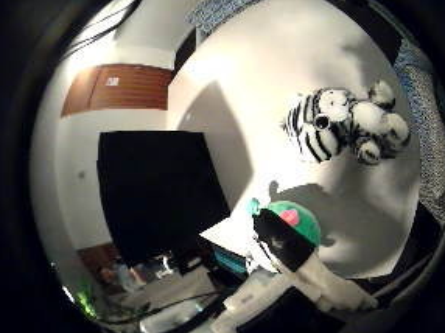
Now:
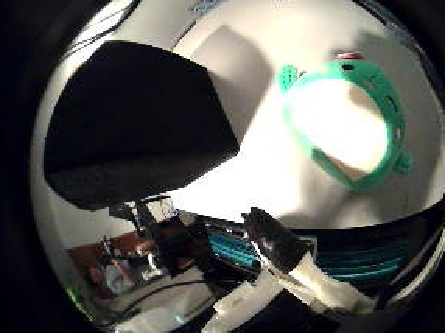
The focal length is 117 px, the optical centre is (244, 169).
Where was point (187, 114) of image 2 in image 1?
[195, 207]
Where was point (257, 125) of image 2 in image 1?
[241, 205]
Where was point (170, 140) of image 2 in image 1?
[190, 231]
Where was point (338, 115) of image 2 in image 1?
[259, 255]
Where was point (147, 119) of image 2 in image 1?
[175, 224]
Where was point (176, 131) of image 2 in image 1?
[192, 224]
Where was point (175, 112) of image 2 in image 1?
[188, 211]
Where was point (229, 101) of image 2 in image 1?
[223, 179]
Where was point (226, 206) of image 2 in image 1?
[224, 240]
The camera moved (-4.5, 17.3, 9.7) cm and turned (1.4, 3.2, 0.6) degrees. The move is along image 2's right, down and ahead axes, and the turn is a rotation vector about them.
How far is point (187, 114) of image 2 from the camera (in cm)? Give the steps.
Same point in image 1: (195, 207)
Lens distortion: too large to triangulate
Depth by eye ≈ 14.5 cm
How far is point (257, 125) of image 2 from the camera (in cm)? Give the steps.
Same point in image 1: (241, 205)
Lens distortion: small
Corrected for the turn = (241, 205) rotated by (-1.4, -3.2, -0.6) degrees = (235, 208)
Parallax in y = 208 - 125 = 83 px
Pixels from centre = 208 - 169 = 39 px
Depth = (focal length · move down - pixels from centre · move ahead) / parallax = (117 · 17.3 - 39 · 9.7) / 83 = (2024.1 - 378.3) / 83 = 1645.8 / 83 = 19.8 cm
